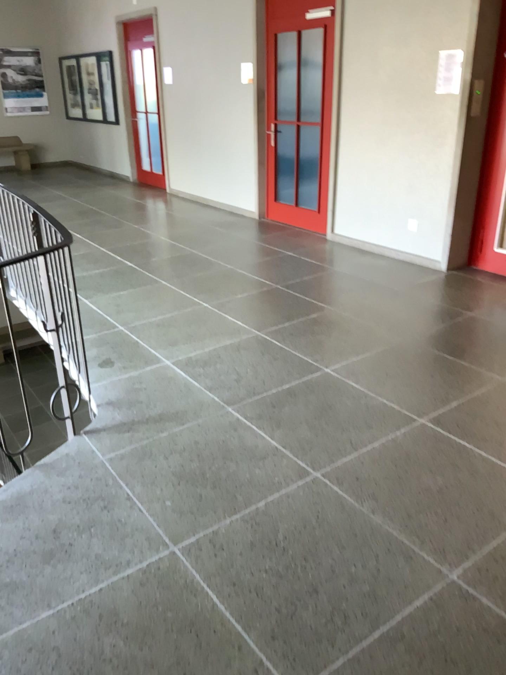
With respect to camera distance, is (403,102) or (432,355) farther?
(403,102)

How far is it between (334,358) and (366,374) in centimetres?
26

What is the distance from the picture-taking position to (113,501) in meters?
2.28

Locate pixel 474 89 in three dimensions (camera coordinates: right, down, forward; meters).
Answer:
(1.73, -1.87, 4.40)

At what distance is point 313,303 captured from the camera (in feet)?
14.0

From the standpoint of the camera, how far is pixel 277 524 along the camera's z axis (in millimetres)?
2145

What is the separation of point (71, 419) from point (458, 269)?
142 inches

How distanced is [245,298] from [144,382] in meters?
1.44

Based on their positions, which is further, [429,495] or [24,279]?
[24,279]

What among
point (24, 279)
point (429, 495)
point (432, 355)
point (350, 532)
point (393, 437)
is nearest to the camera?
point (350, 532)

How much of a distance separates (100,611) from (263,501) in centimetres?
74

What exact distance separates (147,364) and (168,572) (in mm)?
1624

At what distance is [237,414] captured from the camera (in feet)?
9.45

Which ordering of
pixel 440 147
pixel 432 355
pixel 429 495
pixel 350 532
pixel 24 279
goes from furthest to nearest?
pixel 440 147, pixel 24 279, pixel 432 355, pixel 429 495, pixel 350 532

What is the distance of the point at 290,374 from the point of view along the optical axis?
10.7ft

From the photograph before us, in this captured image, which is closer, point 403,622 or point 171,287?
point 403,622

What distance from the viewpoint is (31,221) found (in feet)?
12.1

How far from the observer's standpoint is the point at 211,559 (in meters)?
1.99

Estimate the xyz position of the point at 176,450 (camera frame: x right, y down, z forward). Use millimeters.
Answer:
(-346, 555, 2596)

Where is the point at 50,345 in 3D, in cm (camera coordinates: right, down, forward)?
(-90, 7, 250)

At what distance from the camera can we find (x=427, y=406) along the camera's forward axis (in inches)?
115

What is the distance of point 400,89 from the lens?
16.1ft

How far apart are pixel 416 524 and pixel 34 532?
1437mm
